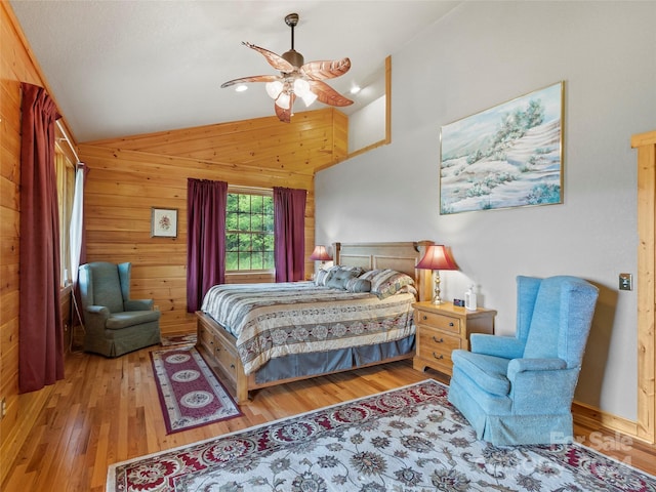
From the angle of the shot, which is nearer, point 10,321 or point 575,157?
point 10,321

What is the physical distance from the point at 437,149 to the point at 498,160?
82cm

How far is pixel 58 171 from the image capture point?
389 cm

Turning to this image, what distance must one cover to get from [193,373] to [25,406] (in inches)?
51.8

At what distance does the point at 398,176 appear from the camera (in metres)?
4.46

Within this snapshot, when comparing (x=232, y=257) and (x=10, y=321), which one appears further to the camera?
(x=232, y=257)

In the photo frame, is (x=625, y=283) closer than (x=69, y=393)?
Yes

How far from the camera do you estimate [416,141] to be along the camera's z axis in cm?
418

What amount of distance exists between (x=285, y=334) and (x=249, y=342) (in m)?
0.32

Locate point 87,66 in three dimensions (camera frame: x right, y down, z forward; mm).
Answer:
(-1920, -1437, 2762)

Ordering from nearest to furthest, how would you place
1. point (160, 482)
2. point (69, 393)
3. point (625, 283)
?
point (160, 482) → point (625, 283) → point (69, 393)

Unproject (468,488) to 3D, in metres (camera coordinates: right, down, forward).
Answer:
(0.73, 1.26, 1.80)

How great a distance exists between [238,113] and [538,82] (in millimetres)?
3850

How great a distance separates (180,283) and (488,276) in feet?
13.5

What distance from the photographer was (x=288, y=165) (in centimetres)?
600

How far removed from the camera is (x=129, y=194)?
4.76 m

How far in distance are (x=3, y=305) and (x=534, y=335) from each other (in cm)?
334

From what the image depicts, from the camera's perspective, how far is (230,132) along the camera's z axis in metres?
5.46

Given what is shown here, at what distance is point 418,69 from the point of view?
4.15 m

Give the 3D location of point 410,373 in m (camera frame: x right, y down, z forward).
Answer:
(0.83, 1.28, 3.46)

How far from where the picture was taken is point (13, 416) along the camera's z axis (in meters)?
2.08

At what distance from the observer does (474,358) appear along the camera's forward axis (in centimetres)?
250

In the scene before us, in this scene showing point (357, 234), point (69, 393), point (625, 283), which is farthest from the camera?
point (357, 234)
